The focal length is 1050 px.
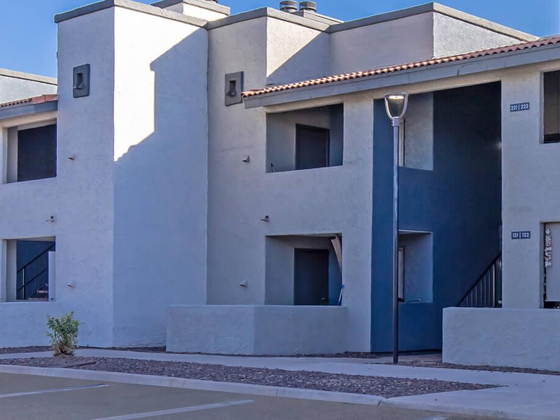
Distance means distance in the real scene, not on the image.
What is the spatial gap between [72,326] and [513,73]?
9625 millimetres

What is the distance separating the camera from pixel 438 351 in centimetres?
2234

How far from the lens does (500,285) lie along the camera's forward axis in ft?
74.6

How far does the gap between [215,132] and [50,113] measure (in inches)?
160

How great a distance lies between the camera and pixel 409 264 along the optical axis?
74.4ft

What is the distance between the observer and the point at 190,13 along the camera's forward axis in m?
26.6

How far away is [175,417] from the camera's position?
39.8 ft

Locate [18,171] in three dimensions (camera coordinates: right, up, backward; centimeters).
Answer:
(-687, 100, -2919)

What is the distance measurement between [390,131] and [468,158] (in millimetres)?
2301

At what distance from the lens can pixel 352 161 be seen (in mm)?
22116

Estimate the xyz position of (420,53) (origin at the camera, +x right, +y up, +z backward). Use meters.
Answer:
(3.17, 3.51, -23.44)

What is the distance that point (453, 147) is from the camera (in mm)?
22916

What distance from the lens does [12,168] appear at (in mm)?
28287

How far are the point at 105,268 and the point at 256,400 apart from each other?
1077 cm

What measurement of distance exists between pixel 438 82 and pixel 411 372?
6.78 m

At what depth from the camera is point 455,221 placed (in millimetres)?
22816

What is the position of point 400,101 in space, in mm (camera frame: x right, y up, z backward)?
(2000, 1786, -17264)

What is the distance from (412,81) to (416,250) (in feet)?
12.7
